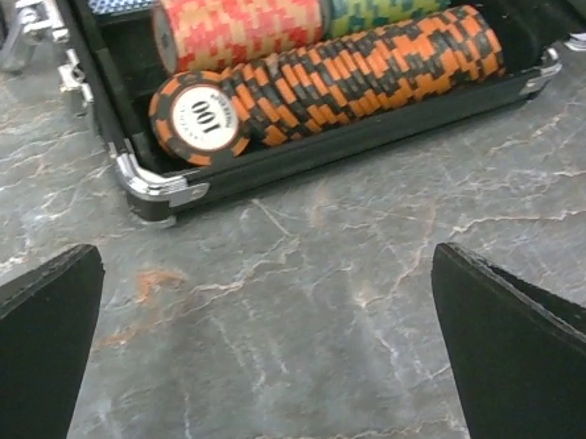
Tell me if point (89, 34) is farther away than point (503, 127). Nope
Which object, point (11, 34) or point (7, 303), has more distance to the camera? Point (11, 34)
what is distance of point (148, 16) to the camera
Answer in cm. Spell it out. Twenty-five centimetres
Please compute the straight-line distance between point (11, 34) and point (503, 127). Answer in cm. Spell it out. Twenty-three centimetres
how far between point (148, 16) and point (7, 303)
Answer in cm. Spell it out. Eighteen centimetres
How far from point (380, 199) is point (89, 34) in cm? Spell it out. Fourteen centimetres
